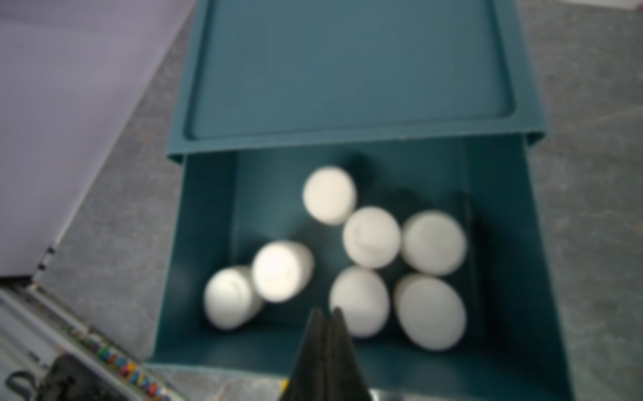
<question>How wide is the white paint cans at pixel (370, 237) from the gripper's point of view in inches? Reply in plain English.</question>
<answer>Measured across, the white paint cans at pixel (370, 237) comes to 1.3 inches.</answer>
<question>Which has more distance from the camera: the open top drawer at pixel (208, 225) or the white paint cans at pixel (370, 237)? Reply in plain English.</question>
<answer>From the camera's viewpoint, the farther of the white paint cans at pixel (370, 237) and the open top drawer at pixel (208, 225) is the open top drawer.</answer>
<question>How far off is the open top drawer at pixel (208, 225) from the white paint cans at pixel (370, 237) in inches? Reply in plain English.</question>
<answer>The white paint cans at pixel (370, 237) and the open top drawer at pixel (208, 225) are 4.2 inches apart.</answer>
